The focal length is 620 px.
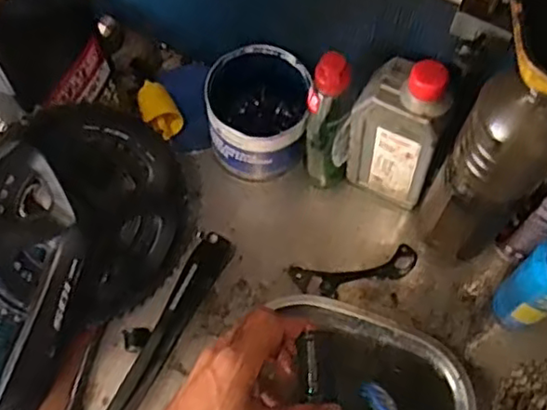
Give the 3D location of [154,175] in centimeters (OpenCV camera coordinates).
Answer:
(-10.8, -2.7, 58.1)

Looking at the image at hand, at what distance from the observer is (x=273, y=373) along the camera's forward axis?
48.7 cm

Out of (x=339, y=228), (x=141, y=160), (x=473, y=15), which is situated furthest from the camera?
(x=339, y=228)

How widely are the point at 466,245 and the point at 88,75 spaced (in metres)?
0.38

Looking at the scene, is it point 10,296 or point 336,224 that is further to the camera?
point 336,224

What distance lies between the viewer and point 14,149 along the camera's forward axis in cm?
51.1

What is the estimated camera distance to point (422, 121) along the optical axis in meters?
0.50

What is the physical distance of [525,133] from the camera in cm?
41.3

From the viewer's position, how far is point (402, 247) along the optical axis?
0.61 meters

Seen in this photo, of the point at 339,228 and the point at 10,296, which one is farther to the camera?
the point at 339,228

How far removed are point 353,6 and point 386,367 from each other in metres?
0.32

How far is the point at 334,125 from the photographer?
573mm

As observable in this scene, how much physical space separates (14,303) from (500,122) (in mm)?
410

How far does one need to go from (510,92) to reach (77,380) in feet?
1.39

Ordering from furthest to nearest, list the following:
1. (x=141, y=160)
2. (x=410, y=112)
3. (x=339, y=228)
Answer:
(x=339, y=228) → (x=141, y=160) → (x=410, y=112)

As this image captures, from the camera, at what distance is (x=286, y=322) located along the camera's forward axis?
0.47 meters

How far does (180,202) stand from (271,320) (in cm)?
18.5

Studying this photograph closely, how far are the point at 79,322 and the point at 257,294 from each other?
0.16 m

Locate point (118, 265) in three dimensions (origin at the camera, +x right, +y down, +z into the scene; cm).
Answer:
(-13.9, 5.5, 57.4)

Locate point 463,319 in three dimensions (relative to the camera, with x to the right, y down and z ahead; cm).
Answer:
(18.4, 11.1, 58.9)

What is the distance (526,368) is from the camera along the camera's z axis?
56.5 centimetres

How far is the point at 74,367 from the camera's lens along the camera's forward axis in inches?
21.79
